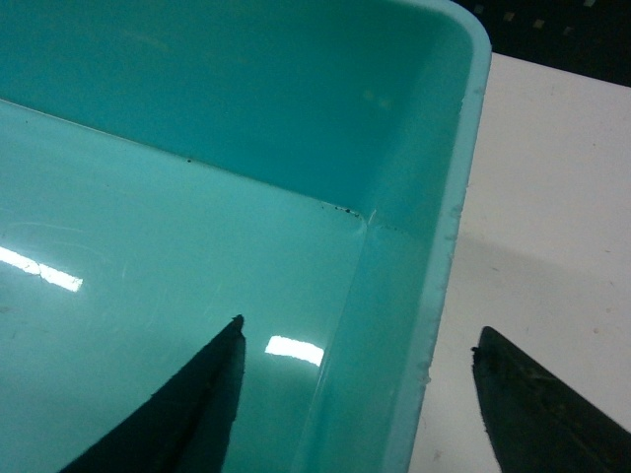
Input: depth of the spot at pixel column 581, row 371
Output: 6.1in
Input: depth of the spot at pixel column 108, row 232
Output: 6.6in
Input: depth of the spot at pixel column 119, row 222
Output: 6.7in
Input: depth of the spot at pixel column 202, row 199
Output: 6.9in
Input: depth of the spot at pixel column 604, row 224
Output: 7.1in
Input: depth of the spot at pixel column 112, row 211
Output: 6.7in
